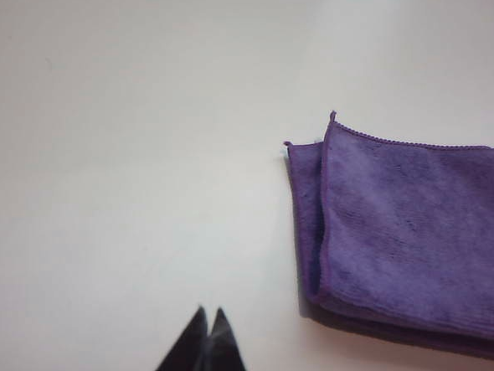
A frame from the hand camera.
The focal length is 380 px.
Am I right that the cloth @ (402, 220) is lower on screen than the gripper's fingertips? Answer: No.
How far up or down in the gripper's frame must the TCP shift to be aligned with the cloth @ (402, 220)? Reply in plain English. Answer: The up/down offset of the cloth @ (402, 220) from the tool axis, in the gripper's own frame, is 6.1 cm down.
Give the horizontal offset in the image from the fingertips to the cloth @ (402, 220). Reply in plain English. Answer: In the left-right direction, the cloth @ (402, 220) is displaced from the claw by 10.3 cm to the right.
